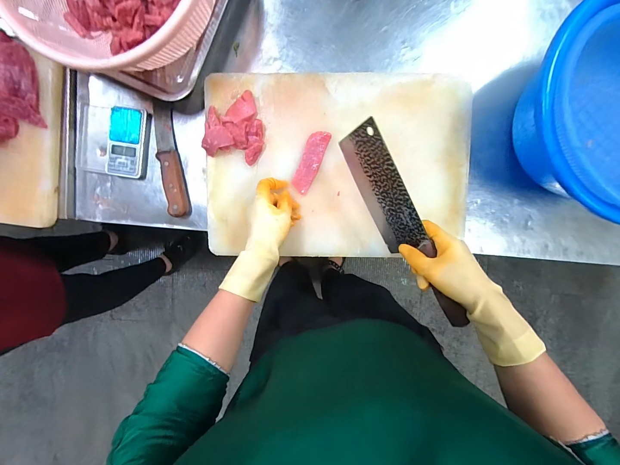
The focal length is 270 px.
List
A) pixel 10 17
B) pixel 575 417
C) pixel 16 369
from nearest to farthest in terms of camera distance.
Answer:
pixel 575 417 < pixel 10 17 < pixel 16 369

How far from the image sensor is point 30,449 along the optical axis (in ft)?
4.635

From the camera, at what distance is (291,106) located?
1.484 ft

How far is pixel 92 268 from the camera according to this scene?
1.279 m

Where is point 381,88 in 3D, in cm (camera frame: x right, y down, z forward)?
(11.8, -23.8, 44.3)

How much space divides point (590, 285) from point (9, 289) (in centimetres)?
211.6

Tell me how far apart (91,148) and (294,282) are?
0.503 meters

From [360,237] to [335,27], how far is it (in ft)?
1.172

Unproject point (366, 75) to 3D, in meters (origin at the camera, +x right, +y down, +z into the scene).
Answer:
(0.093, -0.260, 0.443)

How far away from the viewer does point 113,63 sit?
0.349 m

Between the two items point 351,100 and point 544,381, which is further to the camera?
point 351,100

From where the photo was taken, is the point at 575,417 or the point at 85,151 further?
the point at 85,151

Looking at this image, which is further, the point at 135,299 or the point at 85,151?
the point at 135,299

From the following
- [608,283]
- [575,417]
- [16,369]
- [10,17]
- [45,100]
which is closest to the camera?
[575,417]

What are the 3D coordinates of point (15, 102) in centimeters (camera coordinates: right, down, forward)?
(-47.0, -20.8, 42.8)

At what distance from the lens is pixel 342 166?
0.457 metres

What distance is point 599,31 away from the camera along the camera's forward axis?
0.358 m

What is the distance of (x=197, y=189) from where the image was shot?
49.6 centimetres

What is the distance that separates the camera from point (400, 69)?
459mm

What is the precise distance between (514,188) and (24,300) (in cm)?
105.2

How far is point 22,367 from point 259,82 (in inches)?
75.85

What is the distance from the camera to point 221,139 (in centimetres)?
43.3

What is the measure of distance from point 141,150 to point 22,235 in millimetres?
1278
